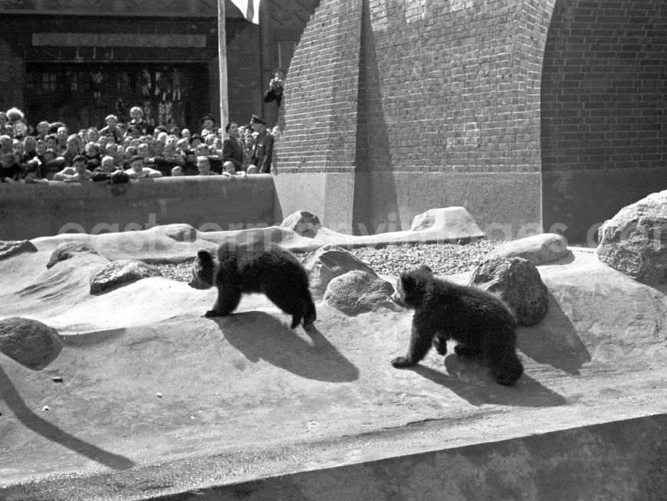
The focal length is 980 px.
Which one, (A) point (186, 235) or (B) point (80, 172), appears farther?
(B) point (80, 172)

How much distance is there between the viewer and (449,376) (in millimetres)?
6469

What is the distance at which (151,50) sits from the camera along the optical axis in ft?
89.4

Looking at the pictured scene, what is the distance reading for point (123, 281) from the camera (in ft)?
32.9

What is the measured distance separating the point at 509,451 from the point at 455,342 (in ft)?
6.23

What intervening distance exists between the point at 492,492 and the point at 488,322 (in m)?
1.68

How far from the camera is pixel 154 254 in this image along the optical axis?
473 inches

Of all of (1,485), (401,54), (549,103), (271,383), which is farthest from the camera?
(401,54)

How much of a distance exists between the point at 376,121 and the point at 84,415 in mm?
10024

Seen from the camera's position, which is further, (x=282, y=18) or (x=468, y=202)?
(x=282, y=18)

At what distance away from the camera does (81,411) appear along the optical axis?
583 cm

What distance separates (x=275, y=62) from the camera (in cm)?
2841

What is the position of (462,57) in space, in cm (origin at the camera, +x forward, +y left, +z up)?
(1336, -176, 264)

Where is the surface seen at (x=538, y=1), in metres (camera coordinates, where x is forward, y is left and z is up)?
(11.94, -2.51, 3.05)

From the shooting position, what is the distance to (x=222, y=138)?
62.4 feet

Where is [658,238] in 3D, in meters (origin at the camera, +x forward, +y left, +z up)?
(7.40, -2.48, 0.09)

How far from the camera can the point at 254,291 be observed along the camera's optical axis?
698cm

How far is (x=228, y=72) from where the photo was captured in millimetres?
28099

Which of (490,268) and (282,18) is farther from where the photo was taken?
(282,18)

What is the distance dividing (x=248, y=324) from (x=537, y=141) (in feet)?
21.0

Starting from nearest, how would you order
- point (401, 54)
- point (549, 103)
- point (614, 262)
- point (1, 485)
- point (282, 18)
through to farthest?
point (1, 485) < point (614, 262) < point (549, 103) < point (401, 54) < point (282, 18)

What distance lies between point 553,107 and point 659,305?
17.5 ft

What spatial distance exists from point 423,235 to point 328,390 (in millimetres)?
6305
